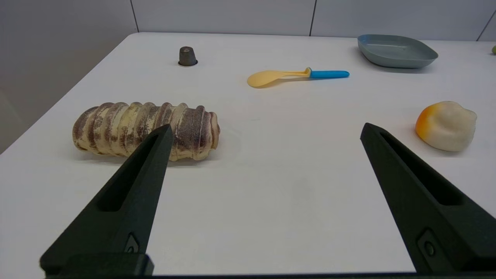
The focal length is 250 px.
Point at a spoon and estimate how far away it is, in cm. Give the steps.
Pixel: (262, 78)
Edges: (247, 80), (336, 70)
Size in the image = √((336 − 247)² + (80 − 70)²) = 90 px
Physical size ≈ 15.3 cm
Depth = focal length × physical size / size in the image = 250 × 15.3 / 90 = 42.5 cm
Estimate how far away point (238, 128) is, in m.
0.31
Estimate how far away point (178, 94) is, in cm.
36.7
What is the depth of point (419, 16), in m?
0.56
